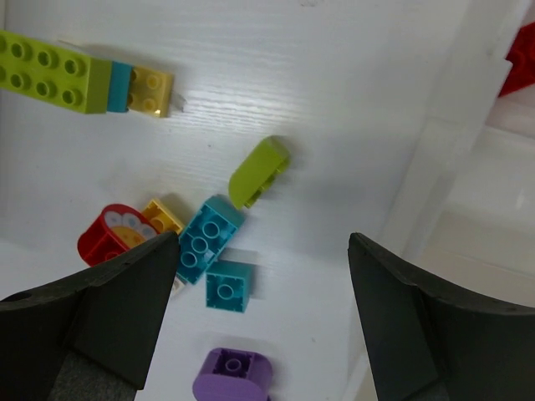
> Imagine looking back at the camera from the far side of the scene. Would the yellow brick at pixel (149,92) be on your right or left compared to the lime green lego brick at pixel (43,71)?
Left.
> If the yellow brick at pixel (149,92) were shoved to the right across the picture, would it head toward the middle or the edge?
The middle.
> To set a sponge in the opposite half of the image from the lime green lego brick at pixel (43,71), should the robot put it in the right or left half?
Right.
